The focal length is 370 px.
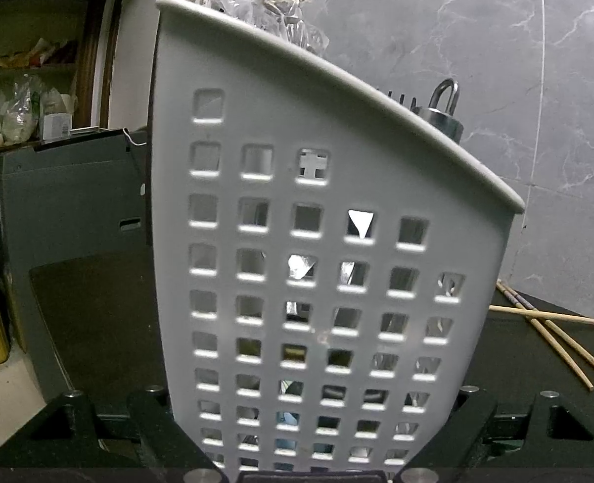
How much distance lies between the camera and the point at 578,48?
32.8 cm

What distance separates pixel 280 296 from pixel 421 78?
53.4cm

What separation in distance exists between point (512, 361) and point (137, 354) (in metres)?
0.299

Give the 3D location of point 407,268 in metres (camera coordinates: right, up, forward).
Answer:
(0.023, -0.005, 0.075)

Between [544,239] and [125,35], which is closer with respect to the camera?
[544,239]

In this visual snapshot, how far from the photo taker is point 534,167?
1.345 feet

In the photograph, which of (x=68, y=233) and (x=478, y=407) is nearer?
(x=478, y=407)

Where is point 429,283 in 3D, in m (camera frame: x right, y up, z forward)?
(0.028, -0.008, 0.074)

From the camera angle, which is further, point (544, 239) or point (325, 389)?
point (544, 239)

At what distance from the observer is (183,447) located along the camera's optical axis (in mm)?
67

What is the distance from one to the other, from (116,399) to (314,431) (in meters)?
0.160

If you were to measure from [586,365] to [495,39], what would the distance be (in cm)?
42.8

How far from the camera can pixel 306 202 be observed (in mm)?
72

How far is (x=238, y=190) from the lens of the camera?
0.238ft

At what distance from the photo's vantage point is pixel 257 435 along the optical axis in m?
0.090

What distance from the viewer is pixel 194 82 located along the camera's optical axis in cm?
6.7

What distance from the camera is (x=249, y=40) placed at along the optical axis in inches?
2.47

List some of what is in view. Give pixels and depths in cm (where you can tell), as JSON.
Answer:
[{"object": "dark tabletop", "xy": [555, 367], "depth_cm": 25.3}, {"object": "fork", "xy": [400, 101]}, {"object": "white perforated caddy", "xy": [333, 258], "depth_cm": 7.5}]
